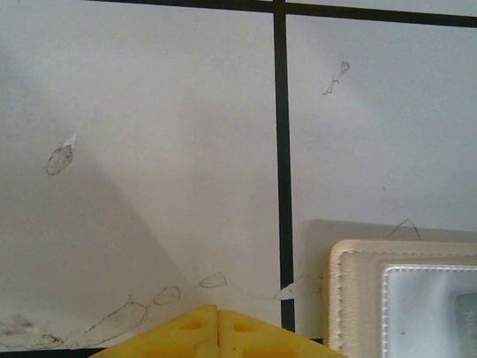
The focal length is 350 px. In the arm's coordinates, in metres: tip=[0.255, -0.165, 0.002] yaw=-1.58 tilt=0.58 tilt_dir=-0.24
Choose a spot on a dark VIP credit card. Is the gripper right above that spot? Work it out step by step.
Dark VIP credit card: at (475, 307)
Going straight down, the gripper lands at: (215, 326)
Offset right in the picture ~ 0.075 m
Offset up in the picture ~ 0.004 m
Picture right, in the arm's axes = (cos(yaw), sin(yaw)) = (cos(-1.58), sin(-1.58)) = (-0.009, -1.000)
Picture up, in the arm's axes = (-sin(yaw), cos(yaw)) = (1.000, -0.009)
Move = offset right * picture right + offset up * picture up = 0.075 * (-0.009, -1.000) + 0.004 * (1.000, -0.009) = (0.003, -0.075) m
Target = tip + move = (0.255, -0.165) + (0.003, -0.075) = (0.258, -0.240) m
Distance to move = sqrt(0.003**2 + (-0.075)**2) = 0.075 m
Lined up (within 0.02 m)? 0.075 >= 0.02, so no
